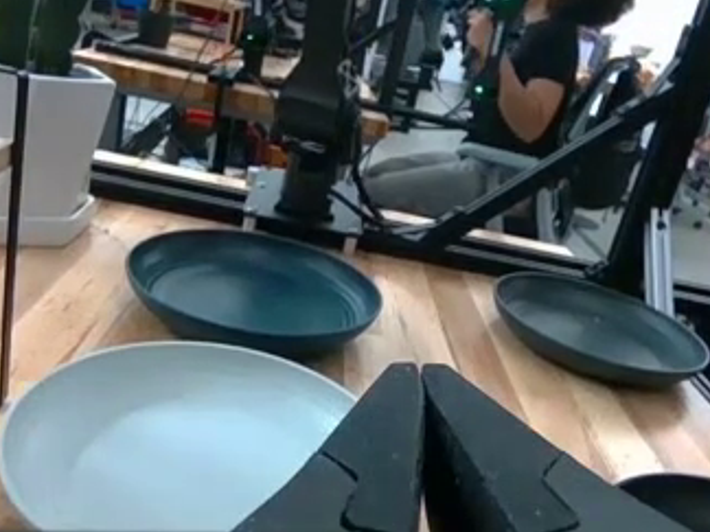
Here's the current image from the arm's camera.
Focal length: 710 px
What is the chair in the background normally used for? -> Sitting on
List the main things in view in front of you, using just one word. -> Plates
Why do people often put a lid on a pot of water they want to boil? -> A lid keeps the heat in, so the water boils sooner.
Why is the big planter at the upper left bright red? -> It's white, not red.
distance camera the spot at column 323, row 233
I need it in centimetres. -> Its depth is about 75.5 cm.
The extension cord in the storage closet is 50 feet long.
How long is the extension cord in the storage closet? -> 50 feet
